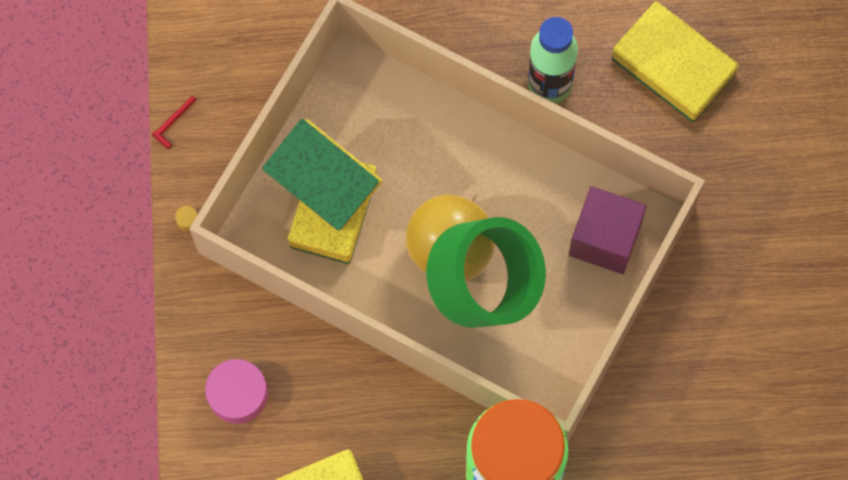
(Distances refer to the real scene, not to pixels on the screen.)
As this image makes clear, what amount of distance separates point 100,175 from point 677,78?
1.186 m

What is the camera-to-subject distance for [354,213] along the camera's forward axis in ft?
6.207

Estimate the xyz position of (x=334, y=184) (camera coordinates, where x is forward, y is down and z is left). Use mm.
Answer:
(1884, -49, 80)

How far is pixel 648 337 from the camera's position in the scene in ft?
6.307

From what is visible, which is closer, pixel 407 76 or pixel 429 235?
pixel 429 235

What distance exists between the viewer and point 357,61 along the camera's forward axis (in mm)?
2002

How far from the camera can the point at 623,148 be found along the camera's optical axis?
1901 millimetres

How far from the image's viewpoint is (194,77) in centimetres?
200.3

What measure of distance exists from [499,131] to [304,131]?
20.1 cm

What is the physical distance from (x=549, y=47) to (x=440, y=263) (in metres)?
0.220

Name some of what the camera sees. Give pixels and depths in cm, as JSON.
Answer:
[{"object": "bottle", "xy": [553, 60], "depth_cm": 189.8}, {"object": "cap", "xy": [185, 217], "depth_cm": 194.8}]

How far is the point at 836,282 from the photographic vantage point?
1.935 m

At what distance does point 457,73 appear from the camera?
1.950m

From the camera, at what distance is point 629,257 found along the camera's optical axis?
1.920 metres

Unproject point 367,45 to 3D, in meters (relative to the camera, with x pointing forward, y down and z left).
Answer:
(2.007, -0.184, 0.053)

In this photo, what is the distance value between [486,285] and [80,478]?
1.051 meters
